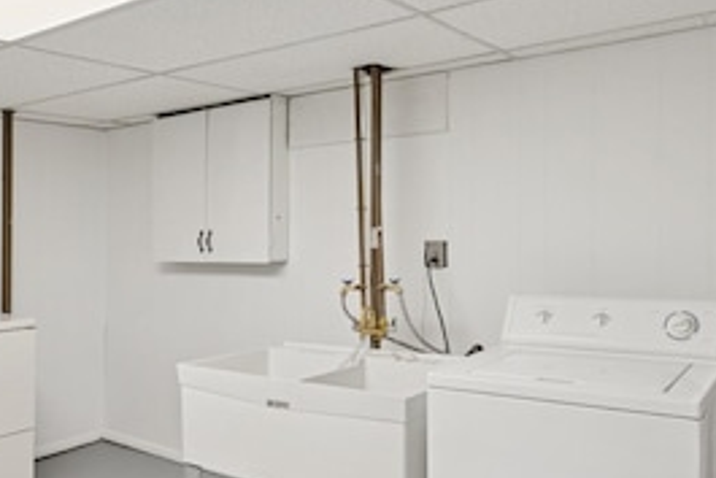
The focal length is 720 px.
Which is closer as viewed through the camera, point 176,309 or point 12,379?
point 12,379

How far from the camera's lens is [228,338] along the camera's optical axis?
385cm

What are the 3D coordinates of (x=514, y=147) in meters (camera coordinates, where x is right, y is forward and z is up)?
(0.62, 2.90, 0.36)

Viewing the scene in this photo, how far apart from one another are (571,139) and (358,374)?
48.0 inches

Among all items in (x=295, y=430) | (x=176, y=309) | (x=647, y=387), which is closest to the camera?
(x=647, y=387)

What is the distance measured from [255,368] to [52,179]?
2.02 m

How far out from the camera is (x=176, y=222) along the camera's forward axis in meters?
3.85

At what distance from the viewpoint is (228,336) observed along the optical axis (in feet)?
12.6

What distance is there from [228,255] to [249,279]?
205 millimetres

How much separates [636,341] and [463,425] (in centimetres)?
68

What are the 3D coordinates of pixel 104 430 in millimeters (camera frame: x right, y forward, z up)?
(-1575, 4467, -1191)

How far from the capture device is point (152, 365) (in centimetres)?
423

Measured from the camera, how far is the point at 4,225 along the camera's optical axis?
387 cm

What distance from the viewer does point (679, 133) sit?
254 cm

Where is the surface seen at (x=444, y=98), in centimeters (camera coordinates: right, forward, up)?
(36, 307, 59)

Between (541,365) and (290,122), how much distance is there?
76.2 inches

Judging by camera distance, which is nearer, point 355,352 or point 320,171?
point 355,352

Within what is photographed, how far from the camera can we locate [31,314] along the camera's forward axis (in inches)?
161

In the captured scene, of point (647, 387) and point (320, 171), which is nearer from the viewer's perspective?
point (647, 387)

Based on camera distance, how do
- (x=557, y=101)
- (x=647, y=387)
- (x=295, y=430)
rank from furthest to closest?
1. (x=557, y=101)
2. (x=295, y=430)
3. (x=647, y=387)

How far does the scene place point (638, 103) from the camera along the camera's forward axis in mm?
2618

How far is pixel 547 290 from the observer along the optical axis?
9.23 ft

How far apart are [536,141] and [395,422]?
1307 mm
